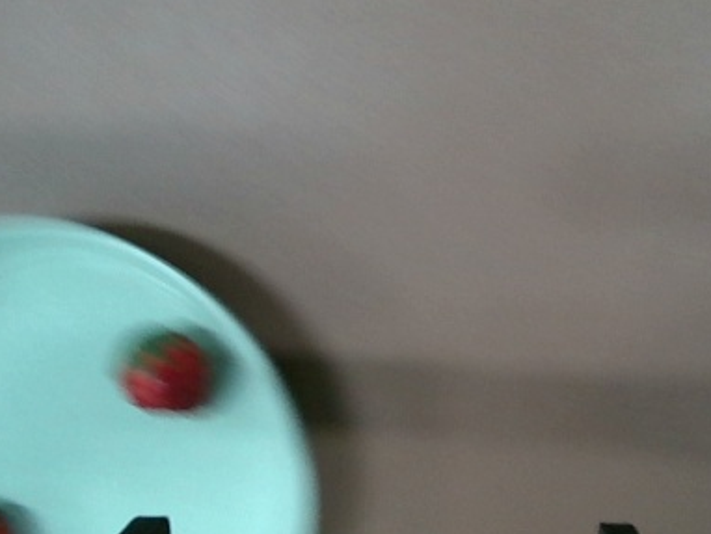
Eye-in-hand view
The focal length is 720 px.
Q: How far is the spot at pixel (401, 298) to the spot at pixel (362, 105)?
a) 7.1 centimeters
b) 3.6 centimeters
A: a) 7.1 centimeters
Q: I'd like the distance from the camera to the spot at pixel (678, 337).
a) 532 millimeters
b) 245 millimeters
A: b) 245 millimeters
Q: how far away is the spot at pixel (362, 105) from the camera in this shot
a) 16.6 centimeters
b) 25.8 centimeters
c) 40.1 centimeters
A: b) 25.8 centimeters
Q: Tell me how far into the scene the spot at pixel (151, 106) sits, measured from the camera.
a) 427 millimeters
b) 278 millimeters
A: b) 278 millimeters
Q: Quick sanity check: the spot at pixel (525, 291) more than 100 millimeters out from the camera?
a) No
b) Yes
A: b) Yes
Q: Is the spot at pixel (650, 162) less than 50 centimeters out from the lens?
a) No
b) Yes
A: b) Yes
